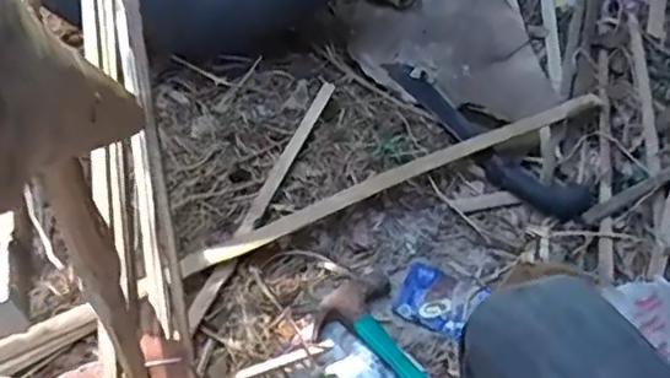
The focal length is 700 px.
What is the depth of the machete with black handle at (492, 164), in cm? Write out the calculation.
Endpoints: (381, 66), (588, 209)
Real size ≈ 35.0 cm
Size in pixels = √((588 - 381)² + (209 - 66)²) = 252 px
Depth = focal length × real size / size in pixels = 700 × 35.0 / 252 = 97.2 cm
